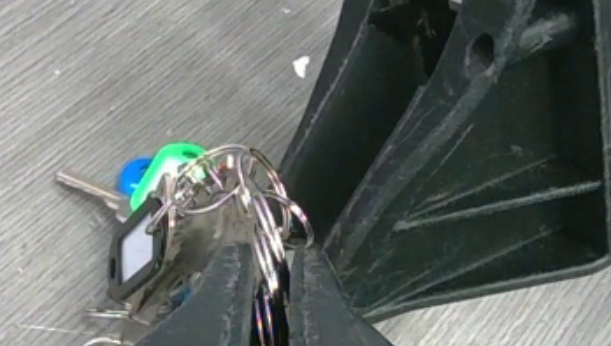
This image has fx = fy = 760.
- What's the distance between the point at column 439, row 144 and the point at column 327, row 102? (in cm) A rough figure will do.
= 5
- What's the distance between the point at column 353, row 288 and the point at column 531, row 123? (in cm) A rough figure will do.
= 6
- What's the distance between the point at column 455, row 246 and the point at column 569, row 232? (in cm) A rough figure will do.
= 3
- How far away does the point at column 439, row 144 sit from the point where this was shot? (in cm) A rough figure will do.
= 17
